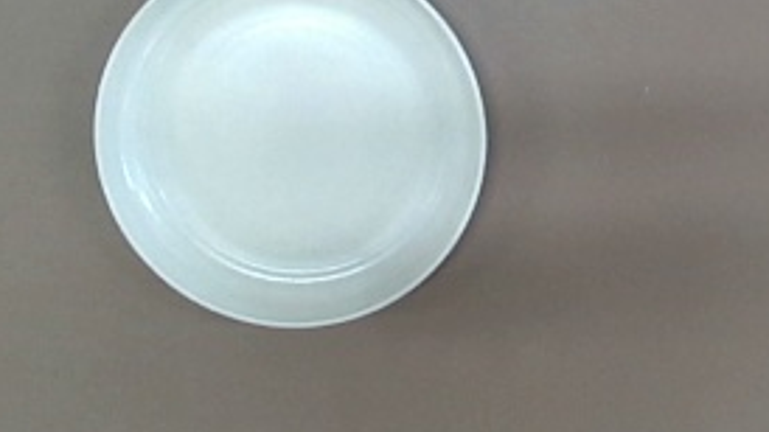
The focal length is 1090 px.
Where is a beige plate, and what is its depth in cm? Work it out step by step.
Location: (293, 136)
Opposite edges: (94, 136), (486, 136)
Apparent span = 486 - 94 = 392 px
Real span ~ 19.9 cm
Distance from the camera = focal length * real span / apparent span = 1090 * 19.9 / 392 = 55.3 cm
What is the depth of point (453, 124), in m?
0.563
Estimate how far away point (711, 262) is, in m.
0.587
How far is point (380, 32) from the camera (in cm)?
56.2
